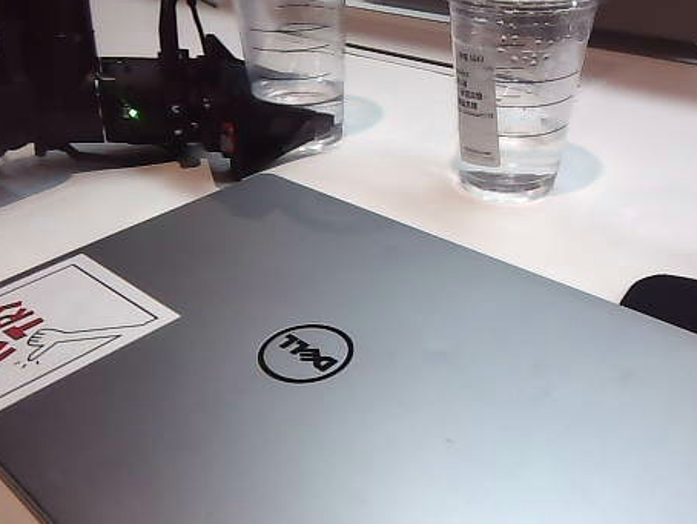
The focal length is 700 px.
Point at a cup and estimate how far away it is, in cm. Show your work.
Location: (292, 34)
Edges: (247, 72), (343, 72)
Size in pixels = 343 - 247 = 96 px
Real size ≈ 6.7 cm
Distance from the camera = focal length × real size / size in pixels = 700 × 6.7 / 96 = 48.9 cm
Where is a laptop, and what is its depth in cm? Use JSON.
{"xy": [269, 398], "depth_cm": 26.7}
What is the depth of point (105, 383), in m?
0.279
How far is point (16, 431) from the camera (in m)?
0.259
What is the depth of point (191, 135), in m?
0.472
